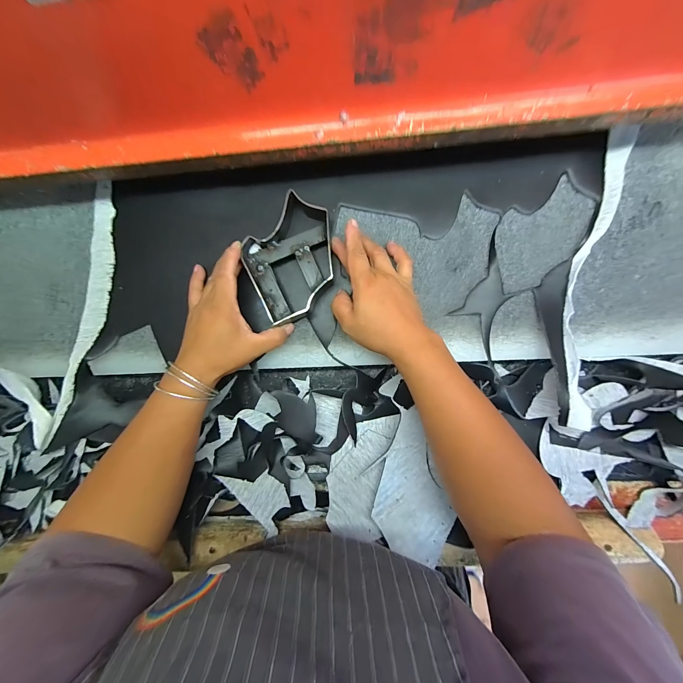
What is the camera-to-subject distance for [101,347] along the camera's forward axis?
0.380 meters

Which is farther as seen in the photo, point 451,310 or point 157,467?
point 451,310

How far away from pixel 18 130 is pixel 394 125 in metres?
0.484

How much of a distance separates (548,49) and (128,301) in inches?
19.95

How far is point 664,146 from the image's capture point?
1.134 ft

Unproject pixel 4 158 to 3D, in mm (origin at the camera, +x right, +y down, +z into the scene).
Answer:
(-365, -199, 325)

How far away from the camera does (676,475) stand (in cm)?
33.4

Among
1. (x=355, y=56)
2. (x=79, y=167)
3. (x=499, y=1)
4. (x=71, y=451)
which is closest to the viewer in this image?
(x=499, y=1)

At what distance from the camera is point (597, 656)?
6.74 inches

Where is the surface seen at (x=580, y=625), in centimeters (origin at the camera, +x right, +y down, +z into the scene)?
(14.8, 17.6, 18.6)

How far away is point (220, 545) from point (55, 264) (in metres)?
0.416

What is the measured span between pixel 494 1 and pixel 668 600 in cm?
206.8

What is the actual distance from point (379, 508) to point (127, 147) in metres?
0.477

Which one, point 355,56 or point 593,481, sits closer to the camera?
point 355,56

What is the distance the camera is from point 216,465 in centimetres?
37.4

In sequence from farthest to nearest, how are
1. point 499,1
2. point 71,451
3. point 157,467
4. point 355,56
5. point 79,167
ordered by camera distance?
point 71,451 > point 79,167 > point 157,467 > point 355,56 > point 499,1

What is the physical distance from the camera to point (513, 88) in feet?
0.916

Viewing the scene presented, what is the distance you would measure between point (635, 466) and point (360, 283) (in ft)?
1.266

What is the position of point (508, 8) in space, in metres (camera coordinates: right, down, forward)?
(0.119, -0.237, 0.214)

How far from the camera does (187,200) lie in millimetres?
405

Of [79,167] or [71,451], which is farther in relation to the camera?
[71,451]

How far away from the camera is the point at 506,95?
28.6 centimetres

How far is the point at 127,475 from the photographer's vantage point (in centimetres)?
27.4
